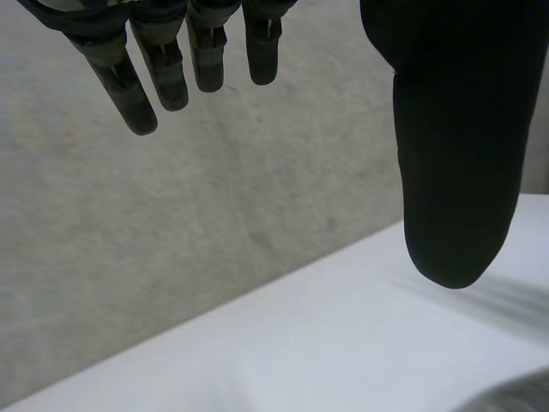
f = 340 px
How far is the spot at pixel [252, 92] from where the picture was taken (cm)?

Maybe 70.8 cm.

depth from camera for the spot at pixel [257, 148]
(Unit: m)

0.724 m or so.

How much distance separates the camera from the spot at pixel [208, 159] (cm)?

Looks like 68.6 cm.

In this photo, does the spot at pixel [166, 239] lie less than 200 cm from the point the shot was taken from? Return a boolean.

true

